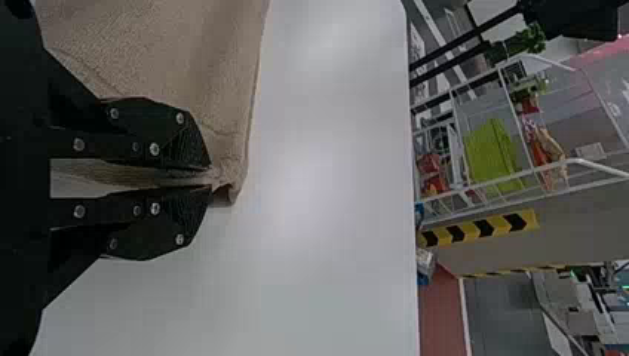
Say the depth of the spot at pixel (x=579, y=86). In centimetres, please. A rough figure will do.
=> 207 centimetres
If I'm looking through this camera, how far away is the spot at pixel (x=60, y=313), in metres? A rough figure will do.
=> 0.17 metres
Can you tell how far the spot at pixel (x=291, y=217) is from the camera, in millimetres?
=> 333 millimetres
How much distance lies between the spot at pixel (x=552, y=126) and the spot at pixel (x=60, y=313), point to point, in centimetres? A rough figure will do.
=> 265 centimetres
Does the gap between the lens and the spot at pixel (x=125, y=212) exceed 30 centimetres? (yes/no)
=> no
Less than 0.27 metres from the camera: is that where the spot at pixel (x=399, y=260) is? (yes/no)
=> no
